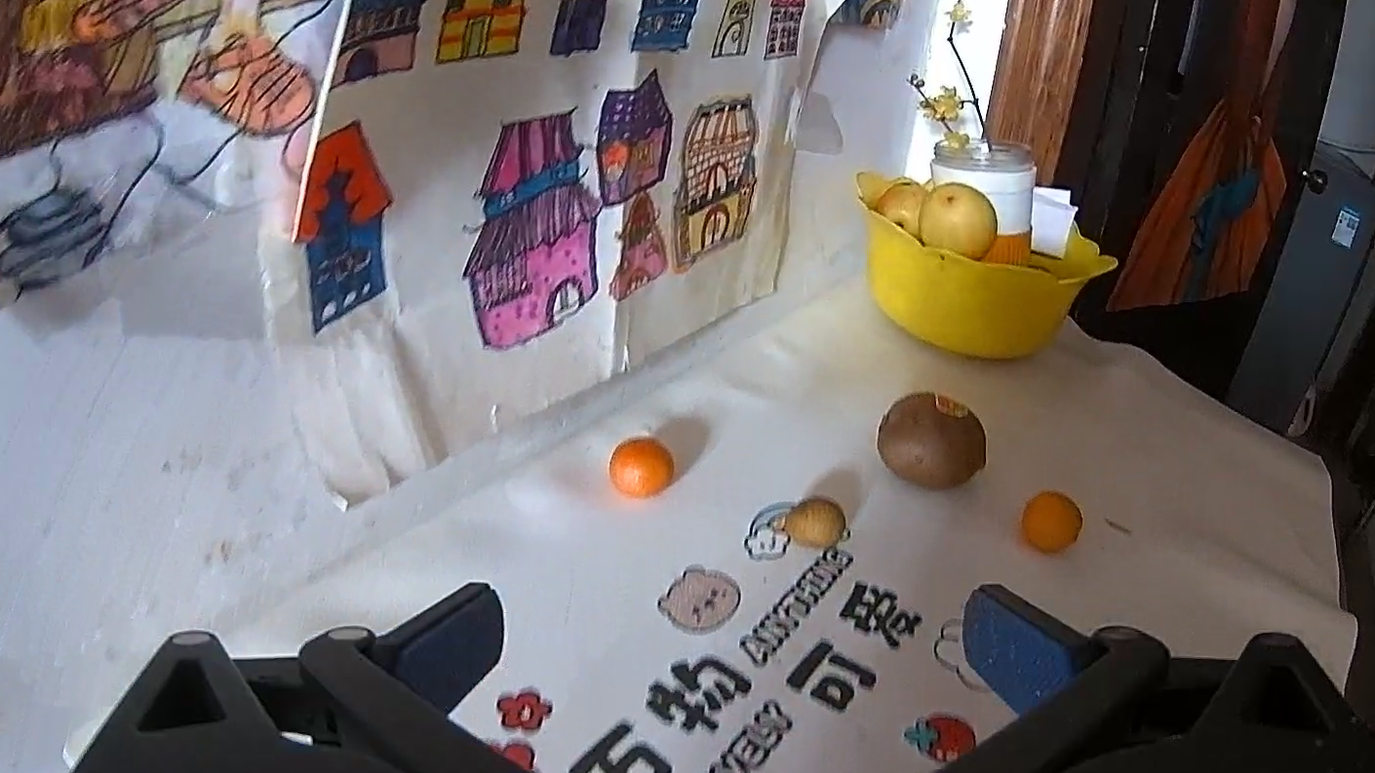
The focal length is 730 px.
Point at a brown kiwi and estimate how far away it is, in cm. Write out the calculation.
Position in the image: (929, 437)
Endpoints: (919, 485), (948, 399)
Span in the image = √((948 - 919)² + (485 - 399)²) = 91 px
True span ≈ 5.2 cm
Distance = focal length × true span / span in the image = 730 × 5.2 / 91 = 41.7 cm
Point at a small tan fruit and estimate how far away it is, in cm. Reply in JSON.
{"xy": [815, 524], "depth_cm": 35.7}
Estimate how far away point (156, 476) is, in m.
0.215
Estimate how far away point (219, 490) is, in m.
0.242
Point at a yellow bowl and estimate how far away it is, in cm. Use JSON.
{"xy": [962, 305], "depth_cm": 50.1}
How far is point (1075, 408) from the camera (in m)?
0.512
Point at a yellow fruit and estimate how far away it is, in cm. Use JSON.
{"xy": [957, 216], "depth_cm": 45.5}
